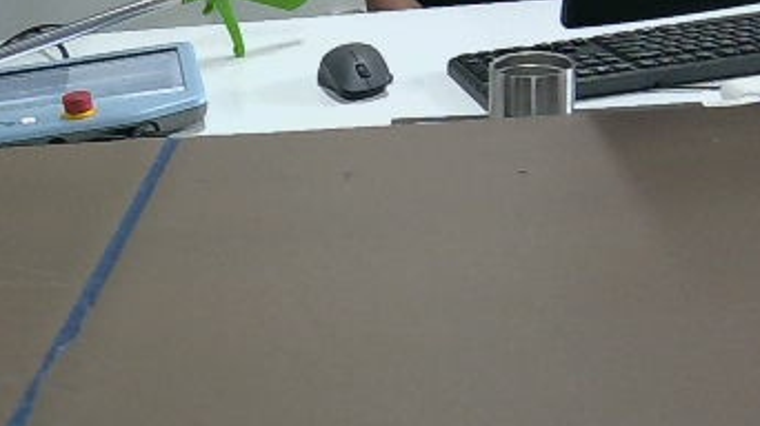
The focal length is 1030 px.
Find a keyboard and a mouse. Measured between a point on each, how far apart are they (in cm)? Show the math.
Keyboard: pixel (692, 52), depth ≈ 99.9 cm
Mouse: pixel (358, 69), depth ≈ 105.0 cm
Gap across the image ≈ 31.9 cm
Depth gap = 105.0 − 99.9 = 5.1 cm
Total distance = √(gap across the image² + depth gap²) = √(31.9² + 5.1²) = 32.3 cm
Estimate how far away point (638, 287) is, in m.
0.464
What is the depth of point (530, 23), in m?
1.218
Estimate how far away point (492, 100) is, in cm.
71.3
